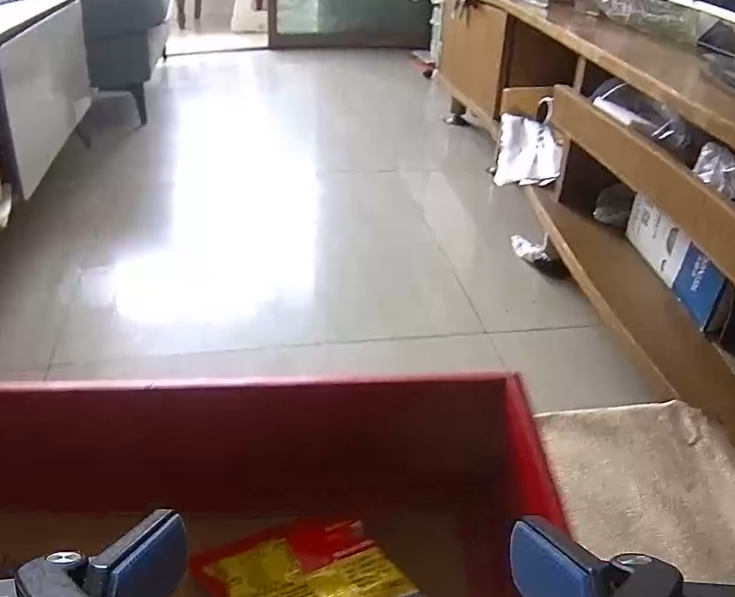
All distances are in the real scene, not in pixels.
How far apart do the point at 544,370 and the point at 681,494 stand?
529 millimetres

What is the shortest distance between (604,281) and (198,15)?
9.532ft

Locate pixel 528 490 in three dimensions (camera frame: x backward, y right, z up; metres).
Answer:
(-0.204, 0.055, -0.064)

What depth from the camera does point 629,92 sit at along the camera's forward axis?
29.01 inches

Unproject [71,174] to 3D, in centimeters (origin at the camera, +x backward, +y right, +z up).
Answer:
(-128.1, -63.9, 28.4)

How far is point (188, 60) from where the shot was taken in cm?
222.2

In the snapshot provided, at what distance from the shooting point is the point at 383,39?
8.148ft

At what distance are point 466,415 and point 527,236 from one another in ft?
2.965

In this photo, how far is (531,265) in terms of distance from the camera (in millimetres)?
1007

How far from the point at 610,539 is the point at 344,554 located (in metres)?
0.122

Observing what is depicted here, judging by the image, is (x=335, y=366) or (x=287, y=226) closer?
(x=335, y=366)

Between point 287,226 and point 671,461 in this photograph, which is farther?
point 287,226

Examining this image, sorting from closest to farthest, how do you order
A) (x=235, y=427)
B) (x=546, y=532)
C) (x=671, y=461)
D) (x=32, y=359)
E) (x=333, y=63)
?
(x=546, y=532) → (x=235, y=427) → (x=671, y=461) → (x=32, y=359) → (x=333, y=63)

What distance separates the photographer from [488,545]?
0.233 metres

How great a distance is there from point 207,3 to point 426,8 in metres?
1.218

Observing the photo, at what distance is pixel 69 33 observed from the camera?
1.167m

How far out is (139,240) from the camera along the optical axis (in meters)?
1.033

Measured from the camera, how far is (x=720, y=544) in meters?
0.242

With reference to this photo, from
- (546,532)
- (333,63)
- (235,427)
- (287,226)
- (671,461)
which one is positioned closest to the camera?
(546,532)

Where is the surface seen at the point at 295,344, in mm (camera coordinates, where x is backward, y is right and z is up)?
(-812, -92, -58)

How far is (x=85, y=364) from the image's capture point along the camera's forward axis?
0.755 metres

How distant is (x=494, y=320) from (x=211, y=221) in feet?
1.725

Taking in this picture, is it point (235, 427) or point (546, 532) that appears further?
point (235, 427)
